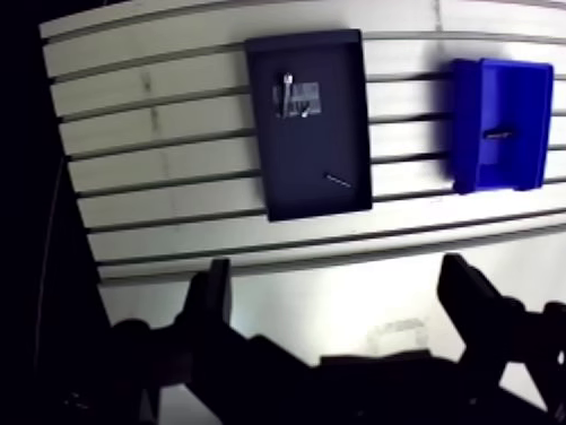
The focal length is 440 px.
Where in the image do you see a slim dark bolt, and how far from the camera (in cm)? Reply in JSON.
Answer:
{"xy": [338, 181], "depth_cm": 51.4}

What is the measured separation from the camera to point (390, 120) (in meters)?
0.505

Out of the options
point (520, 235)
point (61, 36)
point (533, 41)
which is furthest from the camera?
point (520, 235)

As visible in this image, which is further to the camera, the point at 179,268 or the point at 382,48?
the point at 179,268

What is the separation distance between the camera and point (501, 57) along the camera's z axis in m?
0.471

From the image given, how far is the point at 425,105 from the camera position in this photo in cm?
49.3

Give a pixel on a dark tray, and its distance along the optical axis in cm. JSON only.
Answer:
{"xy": [310, 136], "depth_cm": 49.4}

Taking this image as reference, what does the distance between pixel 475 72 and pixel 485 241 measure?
0.821 feet

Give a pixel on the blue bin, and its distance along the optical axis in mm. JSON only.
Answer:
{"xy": [467, 112], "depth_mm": 459}

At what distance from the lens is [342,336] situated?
0.603 meters

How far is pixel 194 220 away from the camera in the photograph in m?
0.535

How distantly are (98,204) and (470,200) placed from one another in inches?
19.14

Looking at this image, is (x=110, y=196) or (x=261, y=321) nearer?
(x=110, y=196)

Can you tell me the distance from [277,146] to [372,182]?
0.117 m

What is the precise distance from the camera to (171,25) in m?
0.439

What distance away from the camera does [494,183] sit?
0.503 m

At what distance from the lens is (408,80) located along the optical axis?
18.95 inches

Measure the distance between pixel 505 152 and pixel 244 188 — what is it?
1.134 feet

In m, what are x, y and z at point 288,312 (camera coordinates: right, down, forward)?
(0.008, 0.136, 0.582)

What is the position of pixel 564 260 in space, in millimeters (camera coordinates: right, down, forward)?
(450, 75, 583)
